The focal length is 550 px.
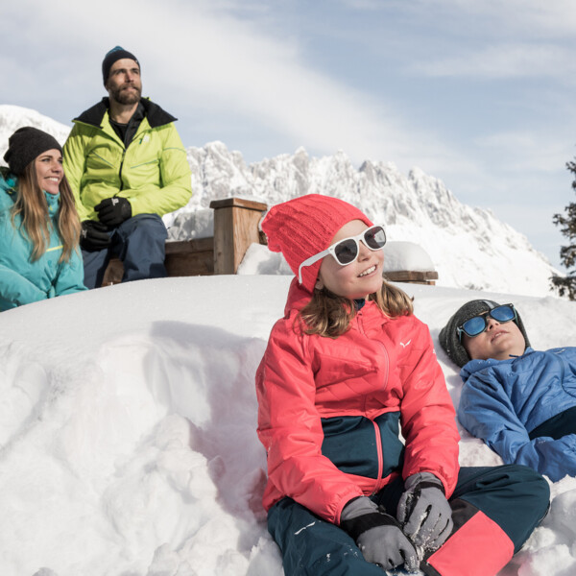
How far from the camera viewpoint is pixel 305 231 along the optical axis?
1.87 metres

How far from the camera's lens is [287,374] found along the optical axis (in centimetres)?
167

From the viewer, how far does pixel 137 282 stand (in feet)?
10.5

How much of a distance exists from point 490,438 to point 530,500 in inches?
22.8

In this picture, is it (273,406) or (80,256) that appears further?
(80,256)

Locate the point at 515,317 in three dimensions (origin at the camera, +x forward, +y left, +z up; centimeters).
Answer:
(263, -109, -14)

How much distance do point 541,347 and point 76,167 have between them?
3.41 m

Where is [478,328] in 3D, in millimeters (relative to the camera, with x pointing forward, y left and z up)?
(2607, -906, -194)

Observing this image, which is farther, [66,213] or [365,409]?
[66,213]

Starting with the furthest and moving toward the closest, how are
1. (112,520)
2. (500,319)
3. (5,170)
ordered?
(5,170) → (500,319) → (112,520)

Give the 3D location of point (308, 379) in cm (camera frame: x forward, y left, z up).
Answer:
(171, -6, -29)

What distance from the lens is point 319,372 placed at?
5.72 feet

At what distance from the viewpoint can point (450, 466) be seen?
1.65m

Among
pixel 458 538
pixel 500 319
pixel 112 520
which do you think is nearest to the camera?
pixel 458 538

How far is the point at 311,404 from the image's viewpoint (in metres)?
1.67

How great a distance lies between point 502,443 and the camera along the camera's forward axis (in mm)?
2088

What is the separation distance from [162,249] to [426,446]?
2.82m

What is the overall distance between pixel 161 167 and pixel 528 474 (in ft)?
11.2

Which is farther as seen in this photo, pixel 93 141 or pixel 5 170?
pixel 93 141

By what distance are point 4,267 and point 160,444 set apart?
1.84 m

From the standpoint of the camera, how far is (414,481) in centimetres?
158

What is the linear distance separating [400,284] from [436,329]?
58cm

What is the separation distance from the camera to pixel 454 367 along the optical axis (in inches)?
108
